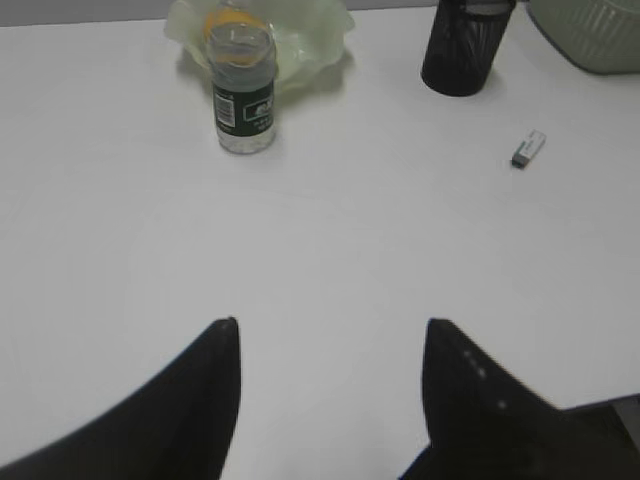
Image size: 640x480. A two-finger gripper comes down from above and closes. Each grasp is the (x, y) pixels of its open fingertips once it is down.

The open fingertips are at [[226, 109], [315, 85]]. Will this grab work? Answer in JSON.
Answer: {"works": false, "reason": "misses"}

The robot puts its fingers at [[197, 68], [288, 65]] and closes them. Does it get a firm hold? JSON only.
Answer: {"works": true}

